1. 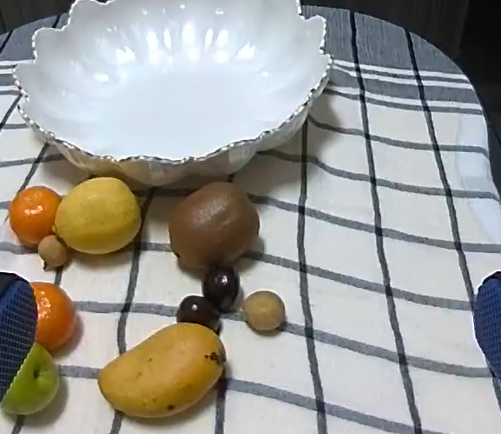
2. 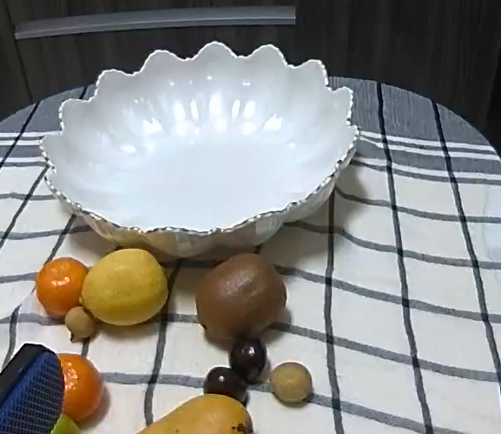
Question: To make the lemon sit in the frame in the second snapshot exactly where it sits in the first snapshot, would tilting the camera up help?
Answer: no

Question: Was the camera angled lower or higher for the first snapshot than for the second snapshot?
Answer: lower

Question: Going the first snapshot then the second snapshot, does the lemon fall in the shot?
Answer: yes

